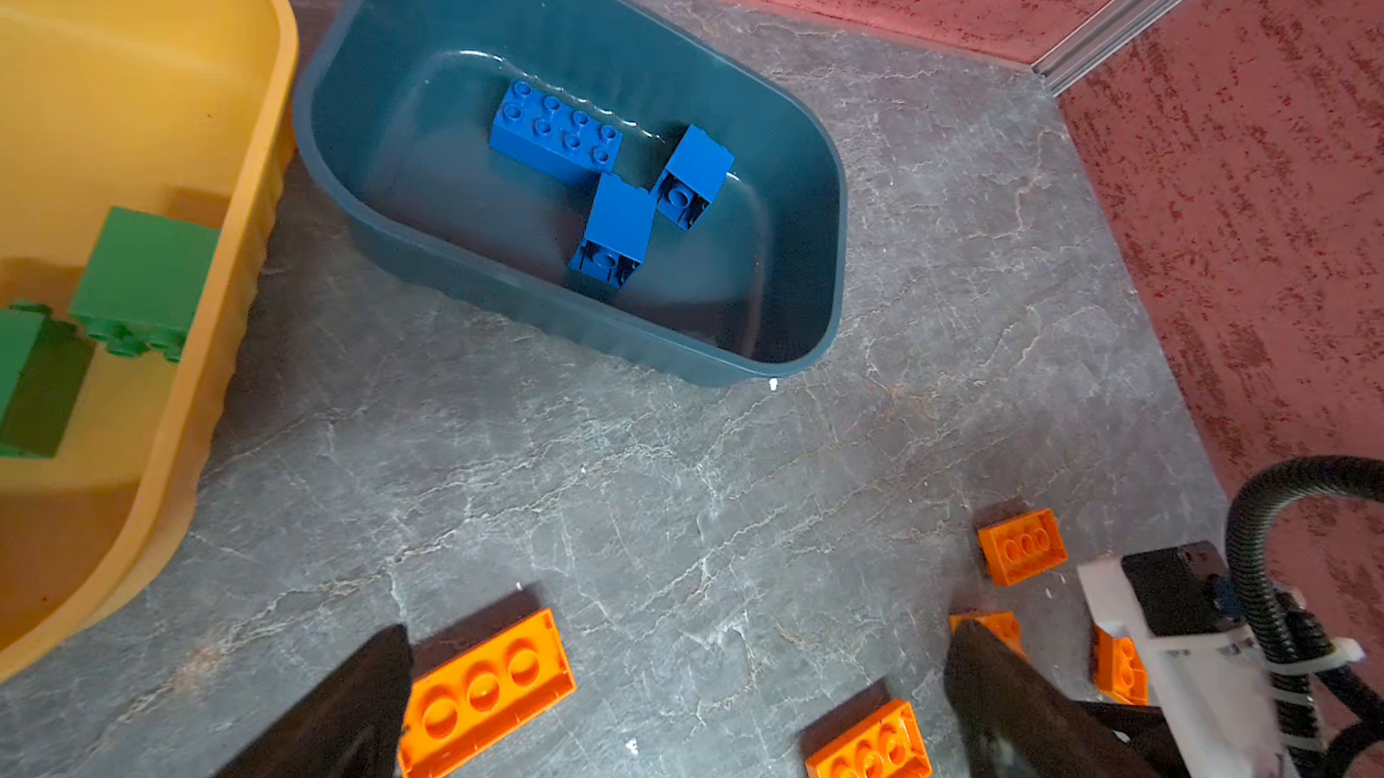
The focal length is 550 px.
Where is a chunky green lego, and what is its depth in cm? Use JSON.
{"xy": [145, 275], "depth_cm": 18.6}
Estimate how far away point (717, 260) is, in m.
0.330
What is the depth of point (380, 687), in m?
0.084
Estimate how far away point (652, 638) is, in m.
0.251
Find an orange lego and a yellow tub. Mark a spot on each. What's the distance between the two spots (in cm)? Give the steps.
Orange lego: pixel (478, 698), depth ~ 21.0 cm
Yellow tub: pixel (107, 34), depth ~ 22.8 cm
Gap across the image ~ 29.8 cm
Depth gap = 22.8 - 21.0 = 1.8 cm
Distance = sqrt(gap across the image**2 + depth gap**2) = sqrt(29.8**2 + 1.8**2) = 29.9 cm
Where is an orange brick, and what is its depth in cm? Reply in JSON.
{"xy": [1020, 544], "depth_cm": 34.7}
